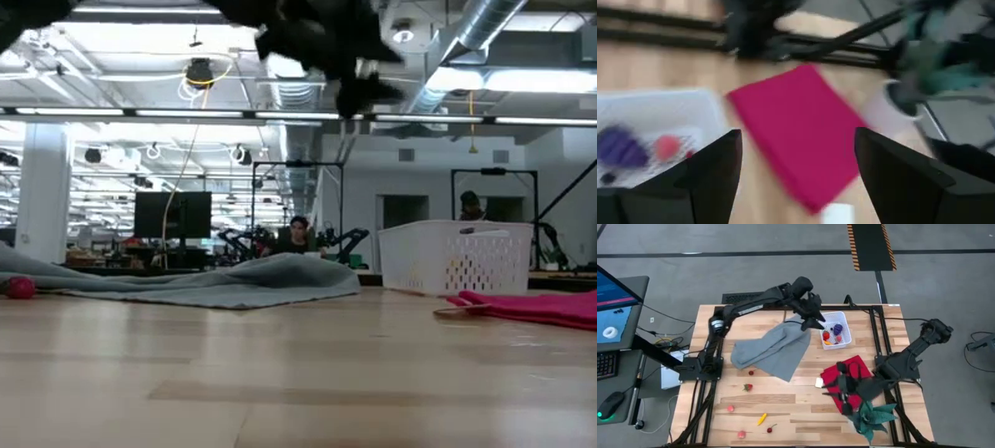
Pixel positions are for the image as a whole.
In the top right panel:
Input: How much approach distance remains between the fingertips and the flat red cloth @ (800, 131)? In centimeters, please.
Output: about 28.6 cm
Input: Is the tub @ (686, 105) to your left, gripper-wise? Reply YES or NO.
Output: YES
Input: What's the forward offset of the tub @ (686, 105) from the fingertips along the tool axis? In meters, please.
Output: about 0.207 m
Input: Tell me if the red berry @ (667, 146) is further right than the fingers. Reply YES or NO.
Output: NO
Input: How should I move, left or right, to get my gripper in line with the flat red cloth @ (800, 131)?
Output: right
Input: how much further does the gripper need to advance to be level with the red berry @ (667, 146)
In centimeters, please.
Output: about 18.2 cm
